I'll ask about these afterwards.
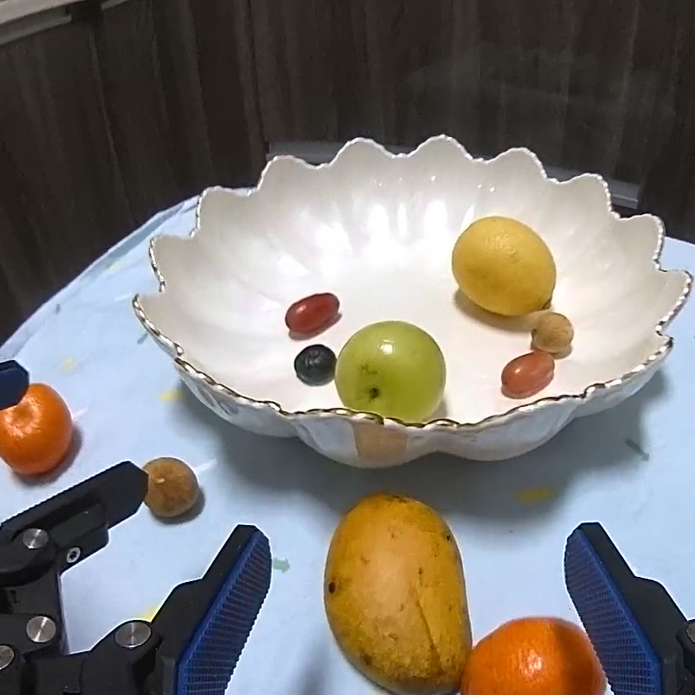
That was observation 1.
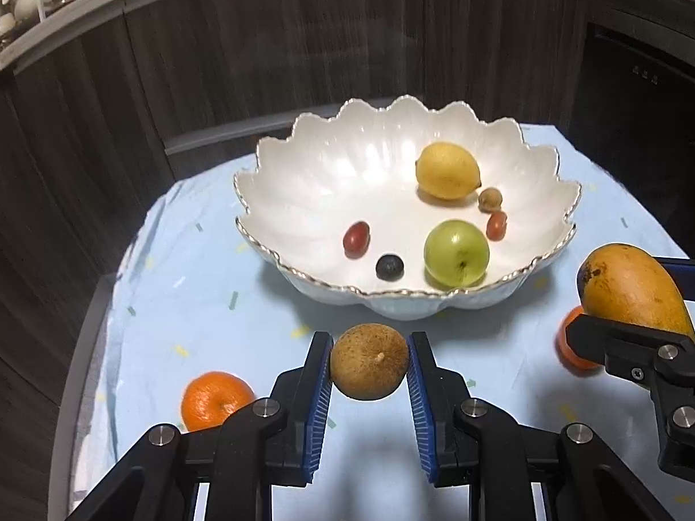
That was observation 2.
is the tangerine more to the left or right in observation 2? left
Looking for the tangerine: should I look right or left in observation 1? right
